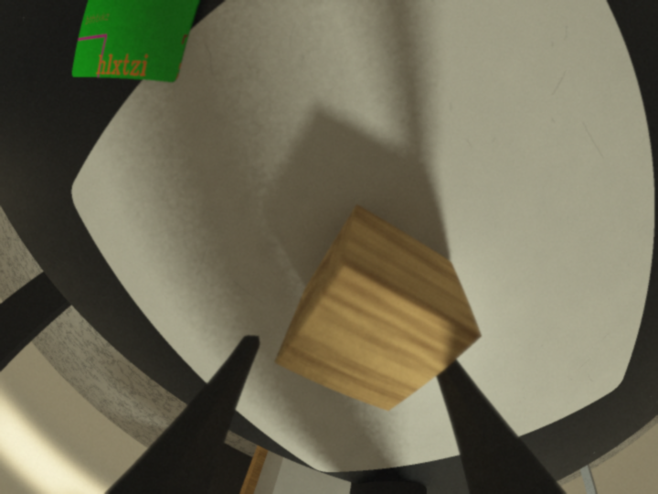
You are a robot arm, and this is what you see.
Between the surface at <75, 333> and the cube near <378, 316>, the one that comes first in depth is the cube near <378, 316>.
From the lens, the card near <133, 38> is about 77 millimeters away.
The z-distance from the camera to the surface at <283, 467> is 923 millimeters.
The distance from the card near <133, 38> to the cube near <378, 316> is 145 millimeters.
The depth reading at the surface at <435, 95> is 77 millimeters.
